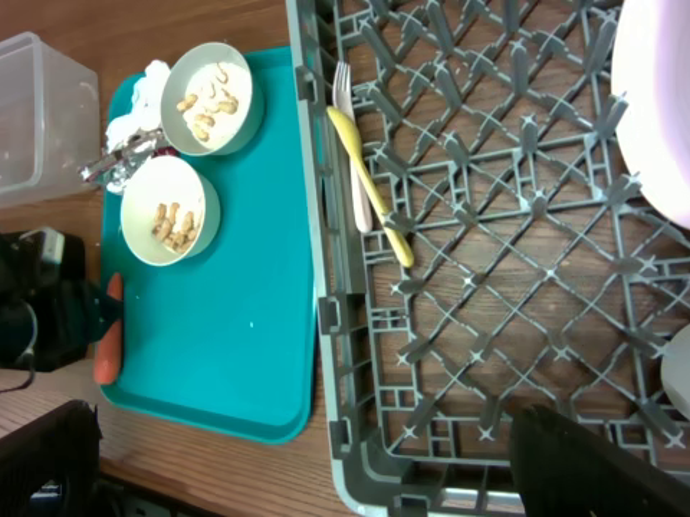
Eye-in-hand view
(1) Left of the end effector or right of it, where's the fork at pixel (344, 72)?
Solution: right
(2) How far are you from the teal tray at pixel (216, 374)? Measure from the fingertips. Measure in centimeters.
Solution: 44.9
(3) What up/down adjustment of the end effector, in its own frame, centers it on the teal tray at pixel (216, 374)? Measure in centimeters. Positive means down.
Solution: 26.6
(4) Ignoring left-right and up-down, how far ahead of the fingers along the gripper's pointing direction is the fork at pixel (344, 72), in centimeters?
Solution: 39.2
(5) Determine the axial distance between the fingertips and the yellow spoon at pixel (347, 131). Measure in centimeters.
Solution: 33.9
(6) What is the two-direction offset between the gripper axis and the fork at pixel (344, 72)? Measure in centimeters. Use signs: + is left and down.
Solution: -3.5, -4.7
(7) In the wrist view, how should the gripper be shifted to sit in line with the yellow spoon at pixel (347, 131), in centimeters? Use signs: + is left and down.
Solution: -3.5, -0.2
